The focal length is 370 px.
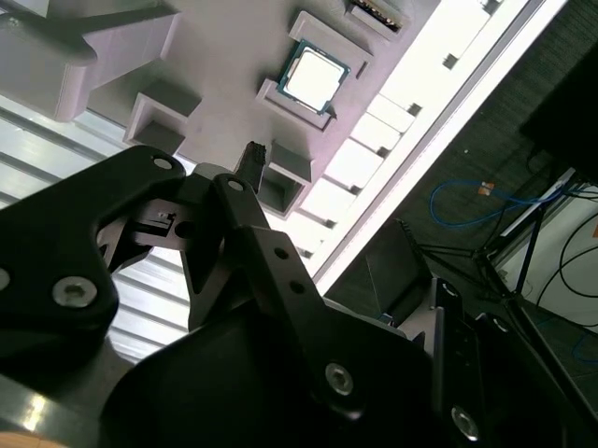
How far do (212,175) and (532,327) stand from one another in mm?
1150

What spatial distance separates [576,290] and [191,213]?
1666 millimetres

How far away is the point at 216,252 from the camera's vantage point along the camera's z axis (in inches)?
4.12

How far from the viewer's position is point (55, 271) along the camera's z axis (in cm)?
6.3

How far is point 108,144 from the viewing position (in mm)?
298

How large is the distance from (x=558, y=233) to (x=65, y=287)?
1.47 metres

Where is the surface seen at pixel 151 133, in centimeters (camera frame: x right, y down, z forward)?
(-10.5, -6.4, 26.4)

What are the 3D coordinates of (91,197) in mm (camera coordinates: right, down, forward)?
(-46, -5, 81)

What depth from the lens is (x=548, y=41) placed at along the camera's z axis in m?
1.03

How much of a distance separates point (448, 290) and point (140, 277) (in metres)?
0.33

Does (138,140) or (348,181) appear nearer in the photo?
(138,140)

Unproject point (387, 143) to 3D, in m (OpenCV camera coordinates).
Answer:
(0.071, -0.063, 0.295)

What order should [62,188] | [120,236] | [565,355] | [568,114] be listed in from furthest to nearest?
[565,355]
[568,114]
[120,236]
[62,188]

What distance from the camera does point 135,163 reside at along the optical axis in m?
0.10

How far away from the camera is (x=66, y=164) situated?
1.008 ft

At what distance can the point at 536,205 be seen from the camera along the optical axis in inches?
40.64

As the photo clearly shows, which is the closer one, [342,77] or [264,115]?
[342,77]

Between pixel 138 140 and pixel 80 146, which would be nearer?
pixel 138 140

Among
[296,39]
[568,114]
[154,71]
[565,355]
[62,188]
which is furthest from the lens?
[565,355]

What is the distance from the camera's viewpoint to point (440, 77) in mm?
268

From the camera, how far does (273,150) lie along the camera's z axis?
274mm

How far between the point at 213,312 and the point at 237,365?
34mm

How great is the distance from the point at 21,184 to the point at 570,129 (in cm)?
126.4
